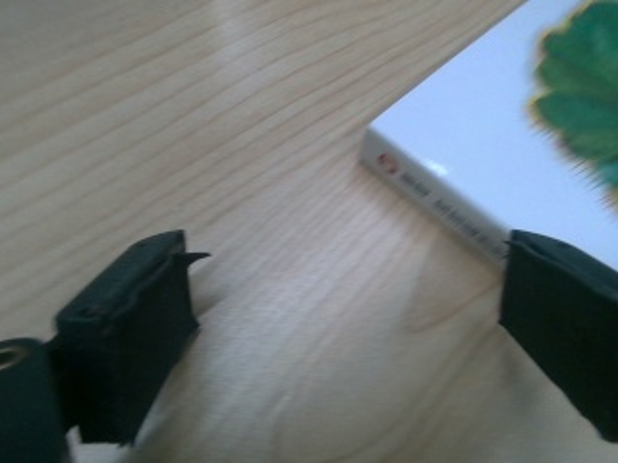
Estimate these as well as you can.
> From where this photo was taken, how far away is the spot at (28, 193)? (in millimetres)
115 mm.
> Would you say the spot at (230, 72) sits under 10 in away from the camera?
Yes.
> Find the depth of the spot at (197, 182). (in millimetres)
122 mm.
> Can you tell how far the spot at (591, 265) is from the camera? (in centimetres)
7.5 cm.
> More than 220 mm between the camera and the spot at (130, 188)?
No.
